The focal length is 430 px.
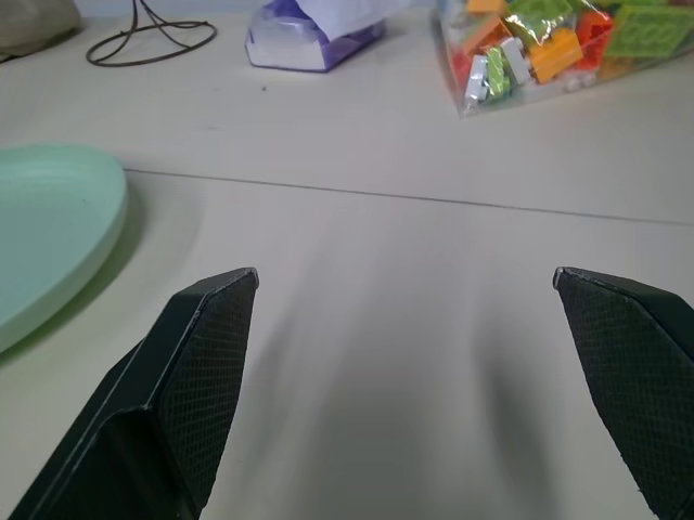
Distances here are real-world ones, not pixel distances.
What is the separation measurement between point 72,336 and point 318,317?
0.11 meters

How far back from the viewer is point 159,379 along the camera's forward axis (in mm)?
61

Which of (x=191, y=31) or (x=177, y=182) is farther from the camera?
(x=191, y=31)

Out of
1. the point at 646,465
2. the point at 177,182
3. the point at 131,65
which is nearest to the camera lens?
the point at 646,465

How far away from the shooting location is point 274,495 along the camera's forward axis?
12.8 centimetres

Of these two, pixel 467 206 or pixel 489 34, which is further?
pixel 489 34

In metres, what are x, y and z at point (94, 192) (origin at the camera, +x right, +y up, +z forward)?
(-0.145, 0.040, 0.249)

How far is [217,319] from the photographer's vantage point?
7.8 centimetres

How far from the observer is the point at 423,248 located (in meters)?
0.21

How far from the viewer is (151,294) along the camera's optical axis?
19.8 centimetres

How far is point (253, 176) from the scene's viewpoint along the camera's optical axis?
10.72 inches

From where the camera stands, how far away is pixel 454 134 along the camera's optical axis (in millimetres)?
287

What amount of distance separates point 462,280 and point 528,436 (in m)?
0.07

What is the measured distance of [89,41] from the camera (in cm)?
54.7

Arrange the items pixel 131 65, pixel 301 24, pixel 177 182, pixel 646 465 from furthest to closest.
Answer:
pixel 131 65 → pixel 301 24 → pixel 177 182 → pixel 646 465

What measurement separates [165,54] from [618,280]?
533mm

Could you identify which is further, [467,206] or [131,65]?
[131,65]

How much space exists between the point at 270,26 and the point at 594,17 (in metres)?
0.26

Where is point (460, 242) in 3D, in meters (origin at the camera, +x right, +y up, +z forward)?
(0.058, 0.009, 0.209)

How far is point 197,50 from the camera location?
0.49 meters

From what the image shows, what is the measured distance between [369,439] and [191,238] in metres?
0.14

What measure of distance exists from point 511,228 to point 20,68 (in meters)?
0.58

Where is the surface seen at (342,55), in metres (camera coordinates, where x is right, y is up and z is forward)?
(0.001, 0.196, 0.409)
